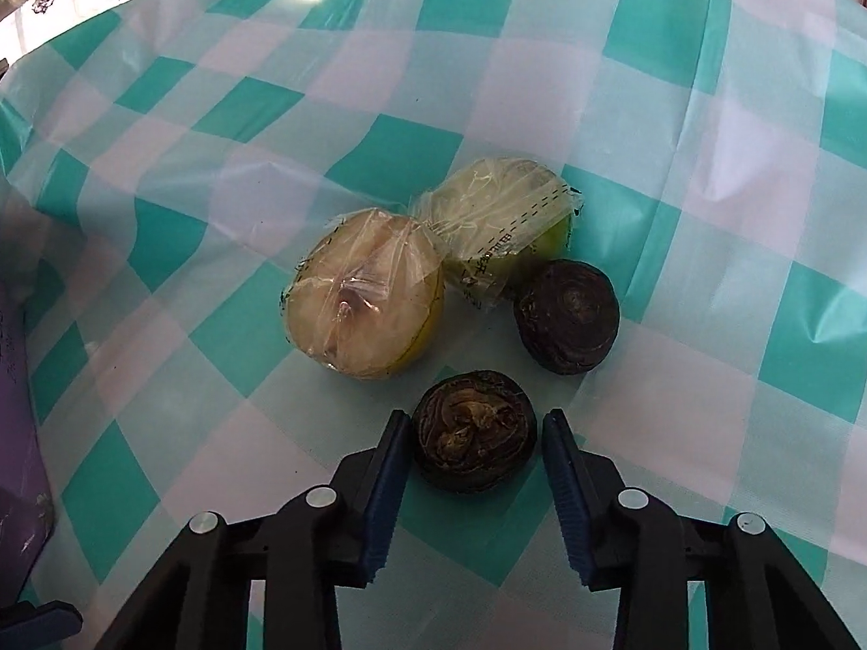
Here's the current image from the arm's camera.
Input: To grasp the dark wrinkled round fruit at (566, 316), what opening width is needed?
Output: The width of the dark wrinkled round fruit at (566, 316) is 3.7 centimeters.
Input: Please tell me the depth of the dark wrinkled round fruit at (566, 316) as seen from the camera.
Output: From the viewpoint of this photo, the dark wrinkled round fruit at (566, 316) is 13.3 centimeters away.
